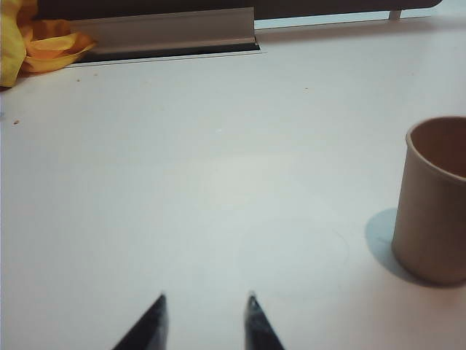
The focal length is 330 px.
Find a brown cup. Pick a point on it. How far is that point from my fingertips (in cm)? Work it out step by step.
Where the fingertips would meet: at (206, 308), depth ~ 9.5 cm
Brown cup: at (433, 200), depth ~ 18.8 cm
Forward = object depth - fingertip depth = 18.8 - 9.5 = 9.3 cm
Right of the fingertips ~ 11.9 cm
Down from the fingertips ~ -2.4 cm
Straight-line distance = sqrt(forward**2 + right**2 + down**2) = sqrt(9.3**2 + 11.9**2 + (-2.4)**2) = 15.3 cm
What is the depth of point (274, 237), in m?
0.27
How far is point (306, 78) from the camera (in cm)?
51.2
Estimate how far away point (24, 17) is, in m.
0.61
